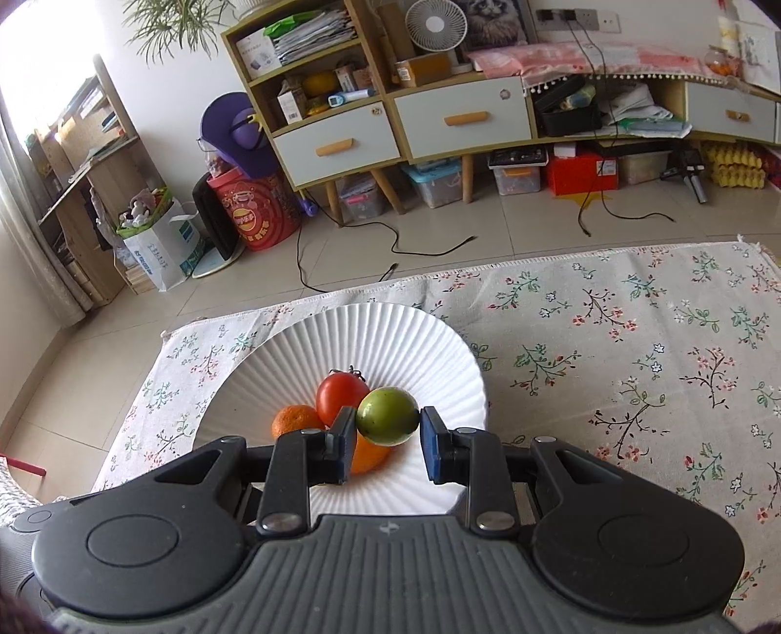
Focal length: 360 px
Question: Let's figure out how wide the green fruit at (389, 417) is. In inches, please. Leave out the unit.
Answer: 0.9

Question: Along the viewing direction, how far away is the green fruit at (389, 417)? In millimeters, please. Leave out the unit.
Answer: 127

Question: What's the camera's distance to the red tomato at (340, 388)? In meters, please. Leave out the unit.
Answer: 0.231

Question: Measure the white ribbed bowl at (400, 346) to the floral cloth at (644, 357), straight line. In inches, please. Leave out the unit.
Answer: 7.2

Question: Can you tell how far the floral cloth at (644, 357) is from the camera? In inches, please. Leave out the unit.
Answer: 8.5

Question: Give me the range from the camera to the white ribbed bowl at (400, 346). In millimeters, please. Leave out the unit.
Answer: 257

